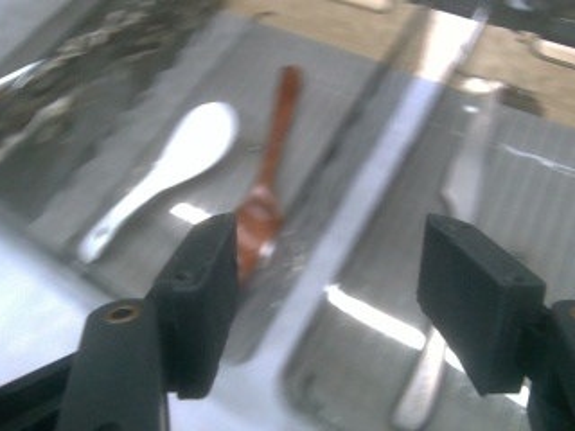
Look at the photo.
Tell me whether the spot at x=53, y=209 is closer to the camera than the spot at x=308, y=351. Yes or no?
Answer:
no
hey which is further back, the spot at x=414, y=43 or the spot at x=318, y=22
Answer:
spot at x=318, y=22
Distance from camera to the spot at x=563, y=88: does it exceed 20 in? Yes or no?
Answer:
no
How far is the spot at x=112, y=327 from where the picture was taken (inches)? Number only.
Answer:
2.5
